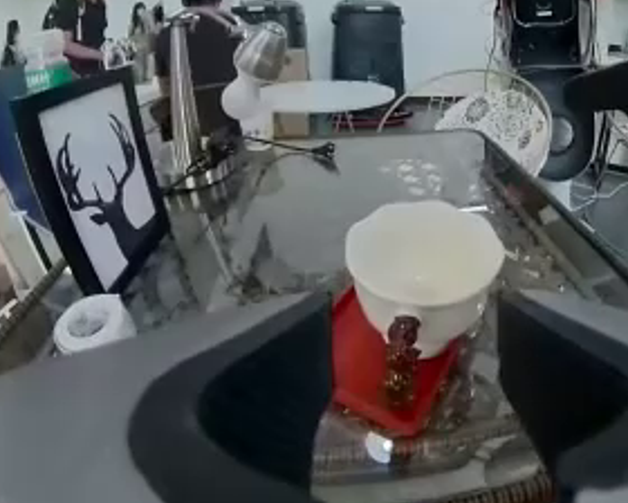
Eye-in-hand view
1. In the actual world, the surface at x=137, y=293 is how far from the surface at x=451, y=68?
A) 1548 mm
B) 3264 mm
B) 3264 mm
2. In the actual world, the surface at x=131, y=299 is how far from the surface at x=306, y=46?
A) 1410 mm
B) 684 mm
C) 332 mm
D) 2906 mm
D) 2906 mm
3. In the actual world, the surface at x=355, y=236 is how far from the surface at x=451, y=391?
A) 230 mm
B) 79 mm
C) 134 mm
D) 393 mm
C) 134 mm
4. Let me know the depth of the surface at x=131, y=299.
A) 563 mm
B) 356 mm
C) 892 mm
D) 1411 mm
B) 356 mm
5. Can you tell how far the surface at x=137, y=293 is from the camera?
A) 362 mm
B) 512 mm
A) 362 mm
